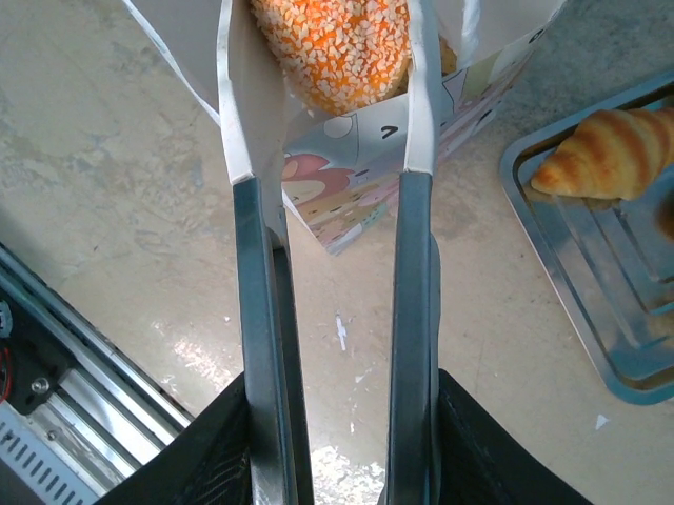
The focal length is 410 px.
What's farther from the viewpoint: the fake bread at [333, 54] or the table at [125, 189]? The table.
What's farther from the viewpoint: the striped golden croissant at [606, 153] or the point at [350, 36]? The striped golden croissant at [606, 153].
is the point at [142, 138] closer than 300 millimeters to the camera No.
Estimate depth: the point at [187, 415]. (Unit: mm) 392 millimeters.
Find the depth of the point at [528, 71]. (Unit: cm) 40.1 centimeters.
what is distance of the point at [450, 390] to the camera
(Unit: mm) 78 millimeters.
